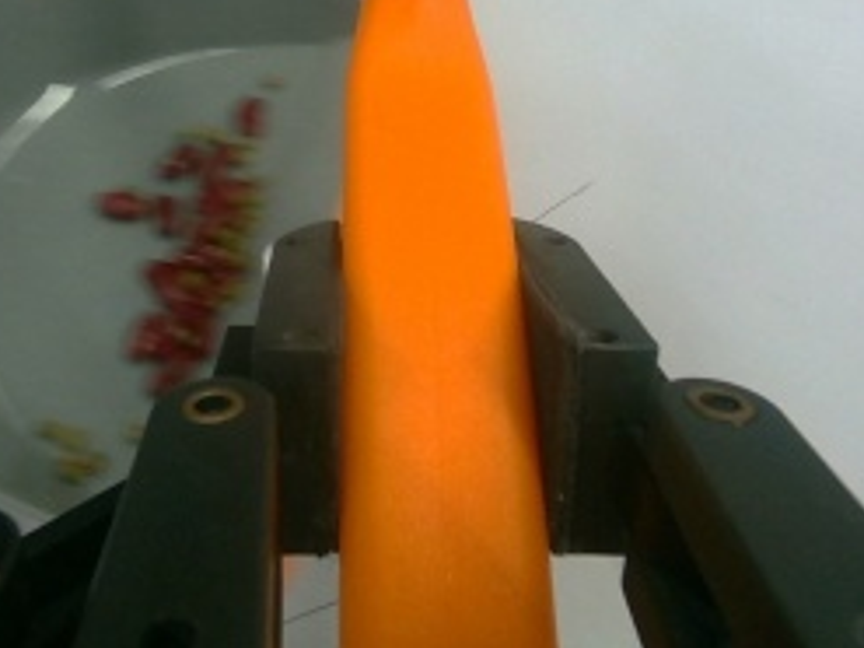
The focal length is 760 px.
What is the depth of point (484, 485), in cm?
7.8
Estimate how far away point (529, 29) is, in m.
0.268
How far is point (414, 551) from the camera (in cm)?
7.4
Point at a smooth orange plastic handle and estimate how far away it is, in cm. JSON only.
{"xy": [442, 541], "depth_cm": 7.5}
